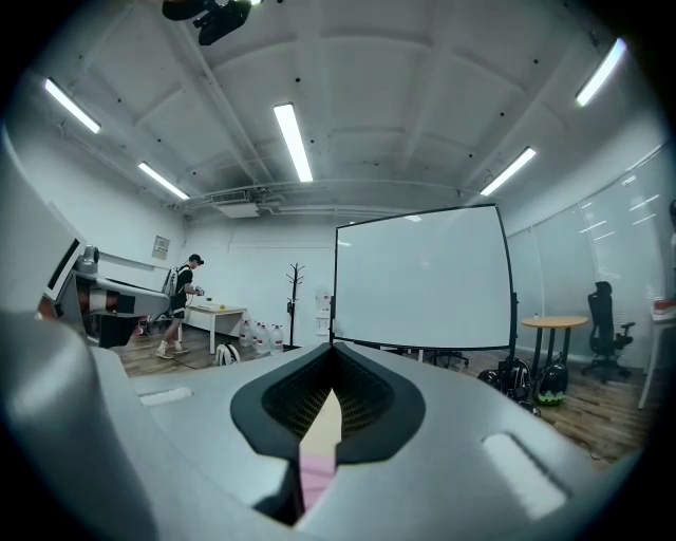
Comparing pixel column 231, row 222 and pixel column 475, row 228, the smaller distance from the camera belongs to pixel column 475, row 228.
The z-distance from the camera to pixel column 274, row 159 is 2.6 metres.
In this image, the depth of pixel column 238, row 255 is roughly 3.4 metres.
